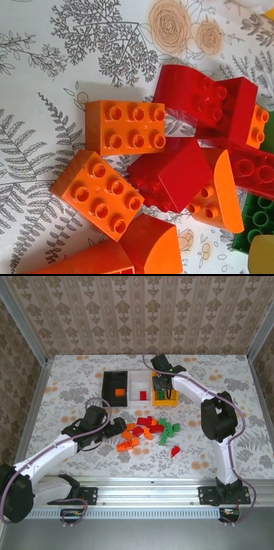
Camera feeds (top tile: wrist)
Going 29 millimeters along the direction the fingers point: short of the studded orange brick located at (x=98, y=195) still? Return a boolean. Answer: true
